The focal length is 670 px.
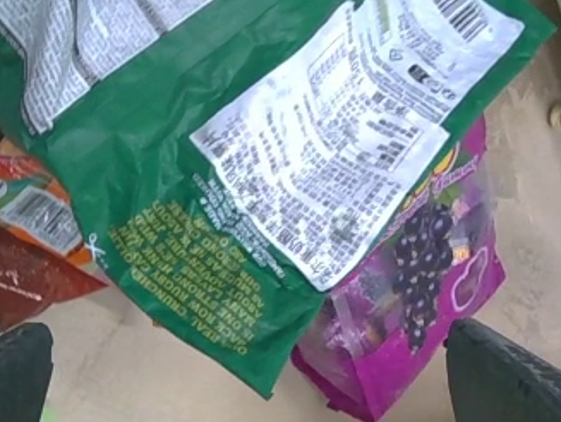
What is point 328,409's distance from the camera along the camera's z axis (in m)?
0.428

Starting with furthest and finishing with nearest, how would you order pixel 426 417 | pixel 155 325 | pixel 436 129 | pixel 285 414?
pixel 426 417, pixel 285 414, pixel 155 325, pixel 436 129

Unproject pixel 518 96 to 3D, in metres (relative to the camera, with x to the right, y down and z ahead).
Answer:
(0.178, -0.085, 0.497)

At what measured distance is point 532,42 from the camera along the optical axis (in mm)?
314

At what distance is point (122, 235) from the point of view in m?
0.208

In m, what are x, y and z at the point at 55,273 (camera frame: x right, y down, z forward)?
(-0.097, 0.027, 0.287)

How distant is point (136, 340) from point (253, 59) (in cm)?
17.7

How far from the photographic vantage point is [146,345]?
0.346 metres

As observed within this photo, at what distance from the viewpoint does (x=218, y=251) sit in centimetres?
21.6

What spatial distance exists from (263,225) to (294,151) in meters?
0.032

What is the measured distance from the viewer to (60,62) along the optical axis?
18.9 cm

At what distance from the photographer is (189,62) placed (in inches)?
8.53

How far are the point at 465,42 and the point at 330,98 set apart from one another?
8.6 centimetres

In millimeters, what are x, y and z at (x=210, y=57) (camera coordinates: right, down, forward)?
(-23, -50, 220)

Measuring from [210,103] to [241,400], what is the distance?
0.729 feet

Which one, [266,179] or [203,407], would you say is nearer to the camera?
[266,179]

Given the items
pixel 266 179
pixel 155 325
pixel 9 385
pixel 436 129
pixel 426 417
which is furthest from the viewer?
pixel 426 417

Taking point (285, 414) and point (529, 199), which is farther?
point (529, 199)

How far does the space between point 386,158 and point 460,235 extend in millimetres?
124

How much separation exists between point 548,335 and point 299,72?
42.8 centimetres

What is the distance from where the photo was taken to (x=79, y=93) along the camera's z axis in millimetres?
197

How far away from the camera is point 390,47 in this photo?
0.286 m

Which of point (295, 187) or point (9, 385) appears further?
point (295, 187)
